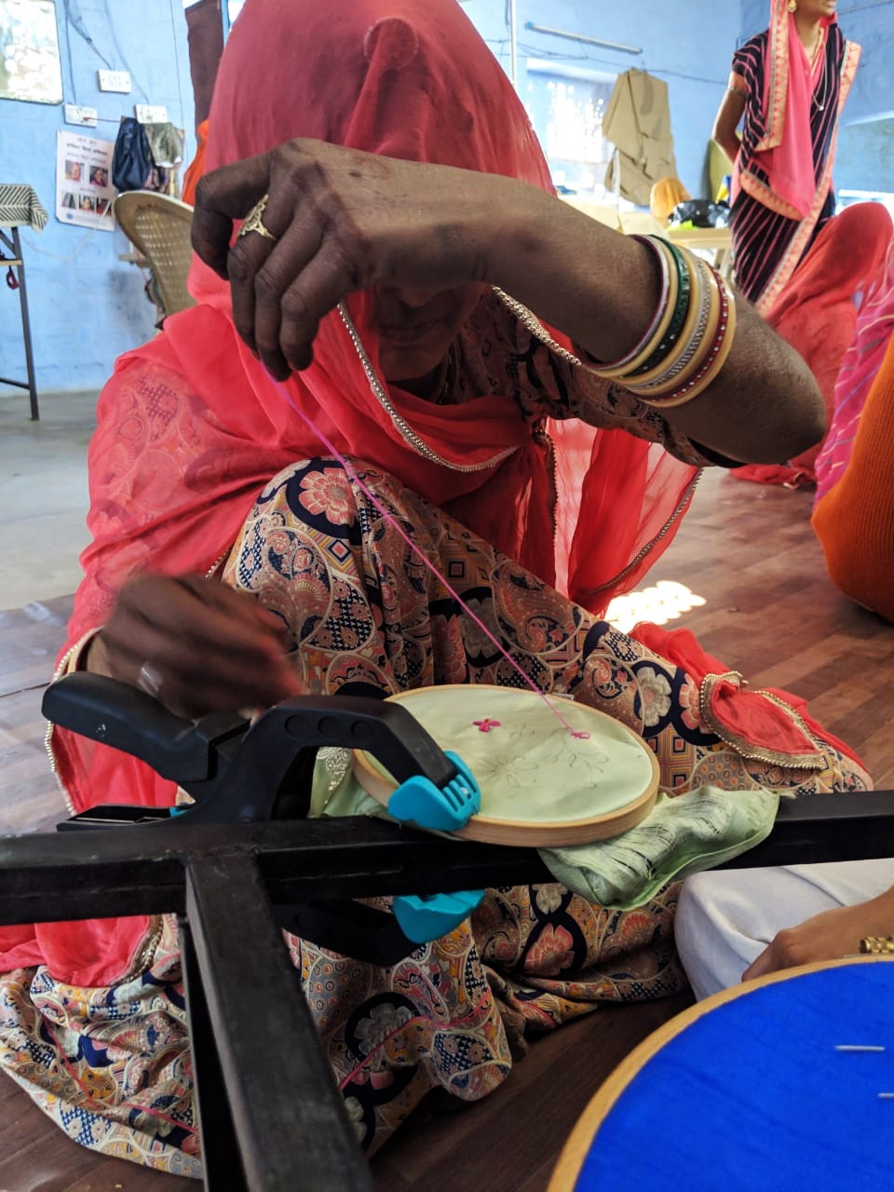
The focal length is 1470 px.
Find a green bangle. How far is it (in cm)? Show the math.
Position in the image: (677, 313)
Endpoints: (652, 371), (682, 254)
Size in the image = √((682 − 652)² + (371 − 254)²) = 121 px
True size ≈ 6.1 cm
Depth = focal length × true size / size in the image = 1470 × 6.1 / 121 = 74.1 cm
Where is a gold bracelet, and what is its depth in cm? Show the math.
Position in the image: (660, 322)
Endpoints: (621, 382), (672, 254)
Size in the image = √((672 − 621)² + (382 − 254)²) = 138 px
True size ≈ 7.0 cm
Depth = focal length × true size / size in the image = 1470 × 7.0 / 138 = 74.6 cm
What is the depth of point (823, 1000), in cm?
53.2
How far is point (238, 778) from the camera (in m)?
0.588
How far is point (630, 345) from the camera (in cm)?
75.2
